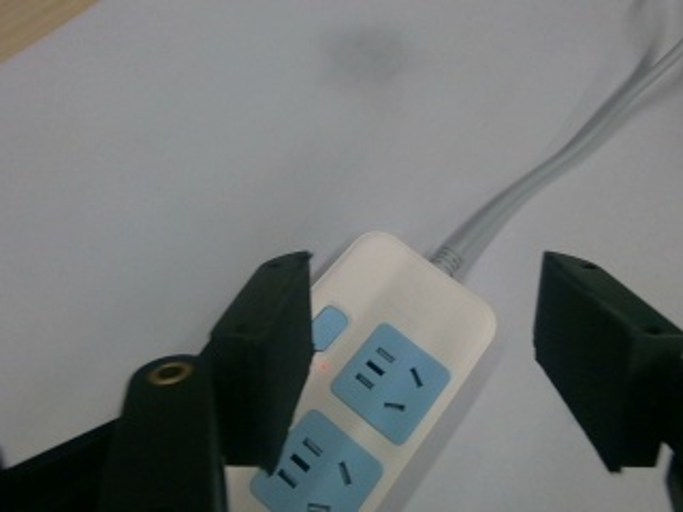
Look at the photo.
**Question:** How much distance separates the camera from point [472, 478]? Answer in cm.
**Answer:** Point [472, 478] sits about 18.6 cm away.

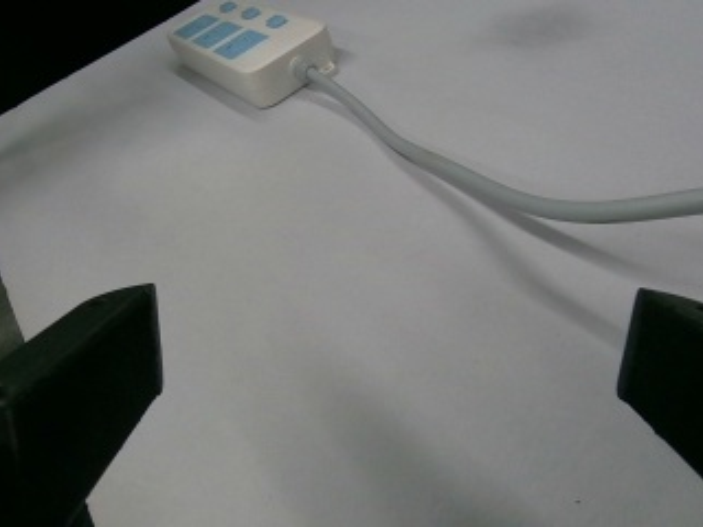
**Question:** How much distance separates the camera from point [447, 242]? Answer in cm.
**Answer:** Point [447, 242] sits about 20.5 cm away.

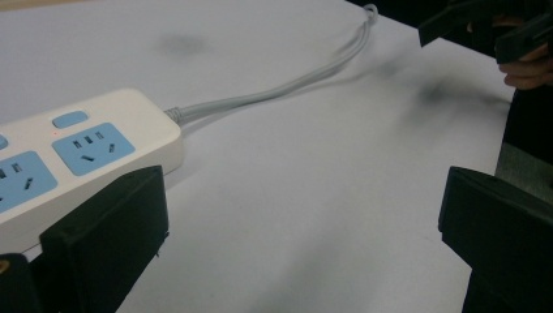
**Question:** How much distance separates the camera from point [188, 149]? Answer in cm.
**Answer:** Point [188, 149] sits about 21.9 cm away.

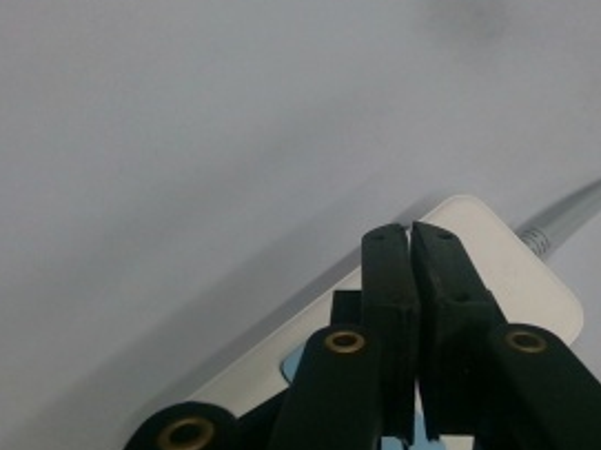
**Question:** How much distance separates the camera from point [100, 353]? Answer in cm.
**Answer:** Point [100, 353] sits about 19.0 cm away.

